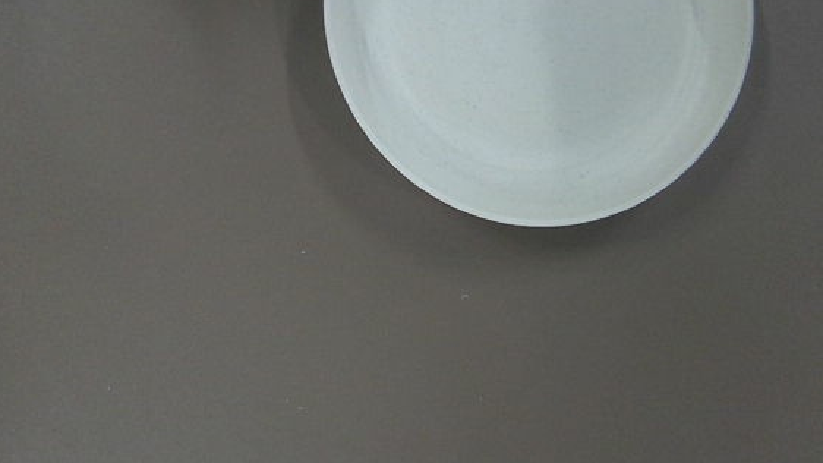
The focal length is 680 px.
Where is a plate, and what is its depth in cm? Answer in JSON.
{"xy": [541, 15], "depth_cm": 34.0}
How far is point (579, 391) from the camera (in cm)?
34.1
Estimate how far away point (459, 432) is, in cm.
33.8
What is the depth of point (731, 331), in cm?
34.4
